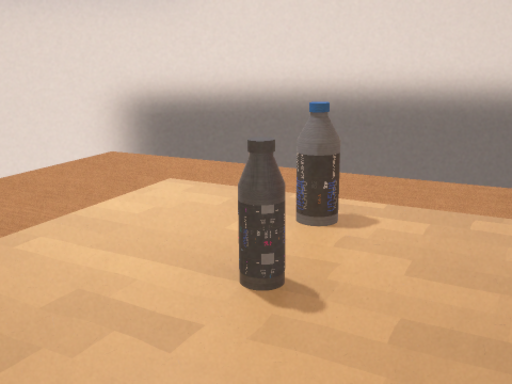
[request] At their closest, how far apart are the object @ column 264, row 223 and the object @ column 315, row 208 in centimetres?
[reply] 18.5 centimetres
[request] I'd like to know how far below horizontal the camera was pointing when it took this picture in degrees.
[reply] 15 degrees
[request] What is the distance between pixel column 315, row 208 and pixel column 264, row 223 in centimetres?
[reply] 24.1 centimetres
